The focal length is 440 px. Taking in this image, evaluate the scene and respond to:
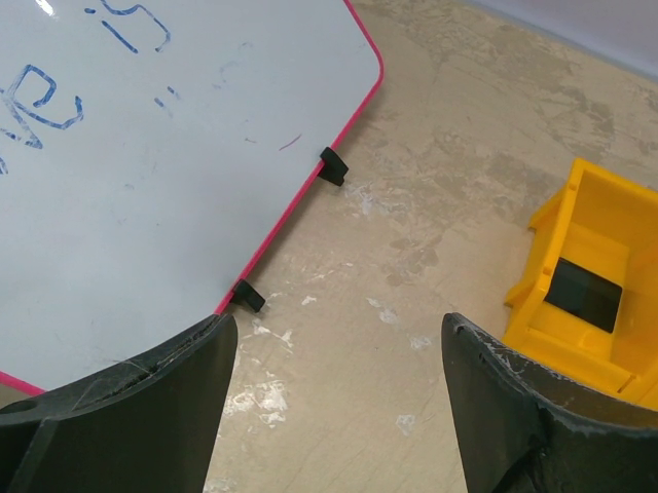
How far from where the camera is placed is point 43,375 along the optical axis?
0.953 feet

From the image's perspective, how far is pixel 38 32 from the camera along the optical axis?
27.8 cm

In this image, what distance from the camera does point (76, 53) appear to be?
11.44 inches

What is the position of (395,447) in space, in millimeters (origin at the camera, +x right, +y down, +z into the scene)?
(54, 162, 351)

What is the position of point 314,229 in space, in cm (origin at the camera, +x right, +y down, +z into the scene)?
(-1.4, -1.6, 42.8)

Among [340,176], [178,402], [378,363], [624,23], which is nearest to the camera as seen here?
[178,402]

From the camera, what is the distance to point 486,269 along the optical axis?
16.51 inches

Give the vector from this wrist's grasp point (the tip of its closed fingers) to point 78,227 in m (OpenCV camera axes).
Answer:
(-0.165, -0.039, 0.150)

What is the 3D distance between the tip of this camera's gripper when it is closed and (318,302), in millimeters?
251

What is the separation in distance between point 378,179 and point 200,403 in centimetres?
36.7

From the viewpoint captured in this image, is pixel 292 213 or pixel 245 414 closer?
pixel 245 414

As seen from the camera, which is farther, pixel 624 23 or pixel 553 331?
pixel 624 23

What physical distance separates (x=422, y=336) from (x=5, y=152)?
0.33 metres

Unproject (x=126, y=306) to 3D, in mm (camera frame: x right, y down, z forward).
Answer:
(-141, 42, 319)

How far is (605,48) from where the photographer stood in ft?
1.86

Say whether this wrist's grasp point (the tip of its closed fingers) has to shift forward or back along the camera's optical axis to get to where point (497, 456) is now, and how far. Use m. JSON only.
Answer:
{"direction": "back", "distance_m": 0.060}

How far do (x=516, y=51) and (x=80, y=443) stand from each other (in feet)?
2.04

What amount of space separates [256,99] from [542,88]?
36.3cm

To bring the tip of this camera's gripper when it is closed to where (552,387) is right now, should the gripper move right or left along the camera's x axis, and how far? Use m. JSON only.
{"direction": "right", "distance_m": 0.040}

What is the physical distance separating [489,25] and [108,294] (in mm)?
548

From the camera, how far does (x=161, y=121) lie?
12.86 inches

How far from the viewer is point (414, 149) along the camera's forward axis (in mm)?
474

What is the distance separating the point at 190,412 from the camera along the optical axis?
0.11m

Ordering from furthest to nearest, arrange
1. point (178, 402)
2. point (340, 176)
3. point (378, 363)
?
1. point (340, 176)
2. point (378, 363)
3. point (178, 402)

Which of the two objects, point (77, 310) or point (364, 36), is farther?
point (364, 36)

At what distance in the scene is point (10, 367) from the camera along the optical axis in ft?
0.92

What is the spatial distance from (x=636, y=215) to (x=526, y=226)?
0.10m
